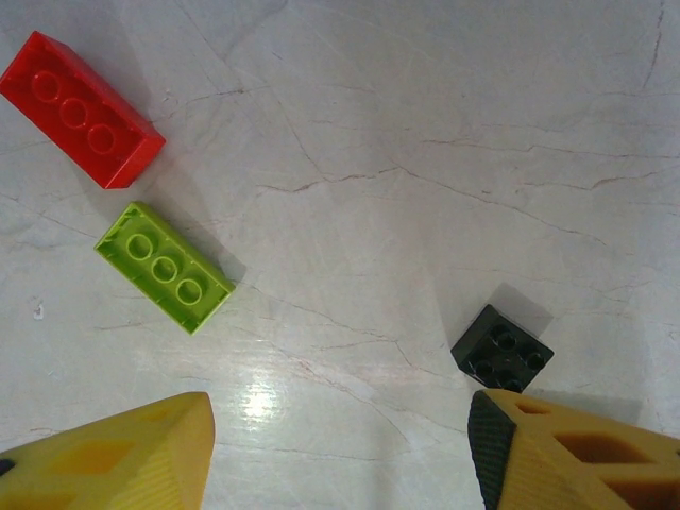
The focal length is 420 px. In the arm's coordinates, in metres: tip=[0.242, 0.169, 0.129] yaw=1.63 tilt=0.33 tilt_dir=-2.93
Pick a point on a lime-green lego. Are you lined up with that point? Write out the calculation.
Lime-green lego: pixel (142, 247)
Going straight down, the gripper lands at: (352, 294)
Offset right in the image: about -0.102 m
Offset up in the image: about 0.026 m
Image right, in the arm's axes = (cos(yaw), sin(yaw)) = (cos(1.63), sin(1.63)) = (-0.059, 0.998)
Image up, in the arm's axes = (-sin(yaw), cos(yaw)) = (-0.998, -0.059)
Move = offset right * image right + offset up * image up = -0.102 * (-0.059, 0.998) + 0.026 * (-0.998, -0.059) = (-0.020, -0.103) m
Goal = tip + move = (0.242, 0.169) + (-0.020, -0.103) = (0.222, 0.066) m
Length of the move = sqrt((-0.020)^2 + (-0.103)^2) = 0.105 m
Lined up (within 0.02 m)? 0.105 >= 0.02, so no
